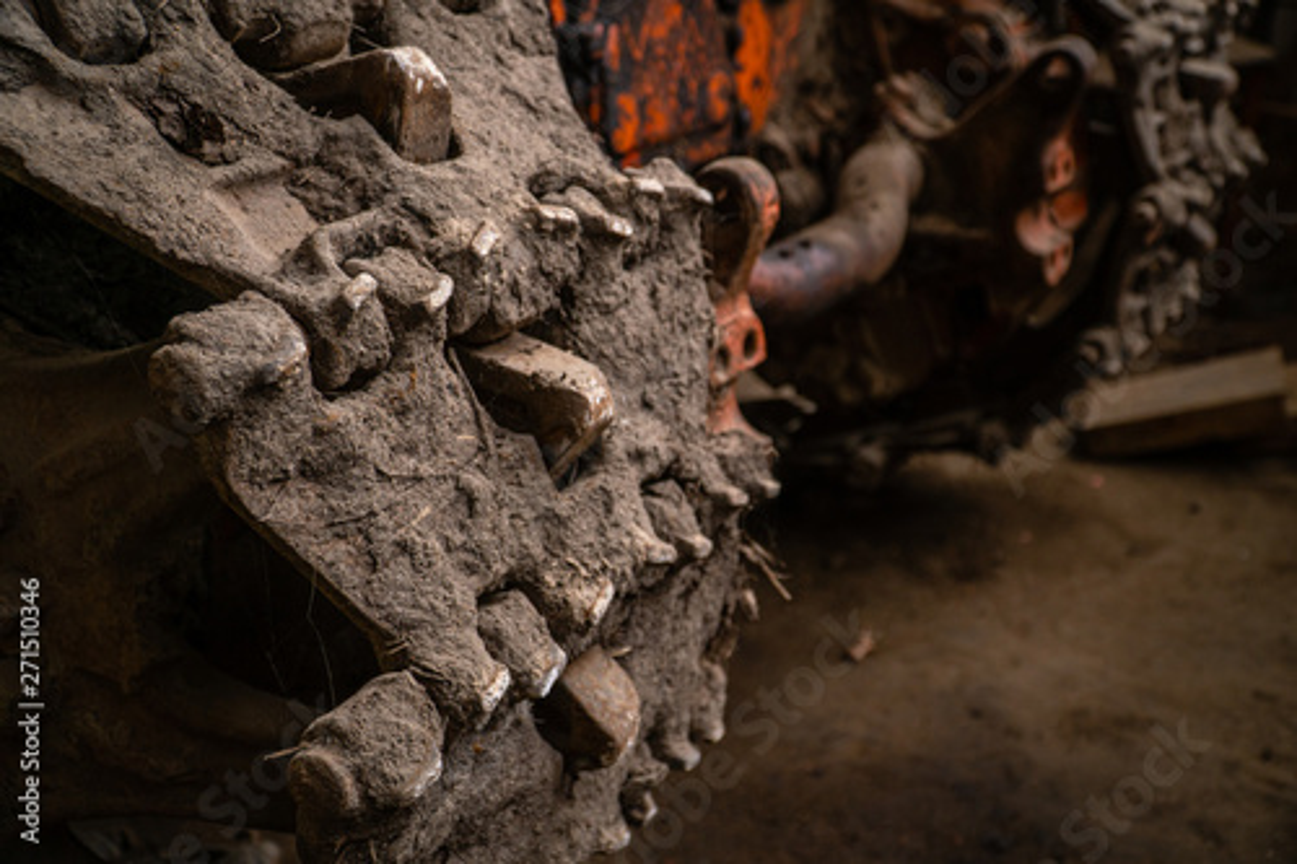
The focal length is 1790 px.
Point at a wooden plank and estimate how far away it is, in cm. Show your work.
Pixel: (1189, 406)
Opposite edges: (1082, 432), (1287, 385)
Span in pixels = sqrt((1287 - 1082)^2 + (432 - 385)^2) = 210 px
Physical span ≈ 32.4 cm
Distance = focal length * physical span / span in pixels = 1790 * 32.4 / 210 = 276.2 cm
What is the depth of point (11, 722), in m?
1.27
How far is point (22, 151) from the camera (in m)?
1.08
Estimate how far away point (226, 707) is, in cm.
126.3
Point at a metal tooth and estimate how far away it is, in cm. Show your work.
Pixel: (385, 97)
Opposite edges: (281, 76), (450, 120)
Span in pixels = sqrt((450 - 281)^2 + (120 - 76)^2) = 175 px
Physical span ≈ 11.9 cm
Distance = focal length * physical span / span in pixels = 1790 * 11.9 / 175 = 121.7 cm
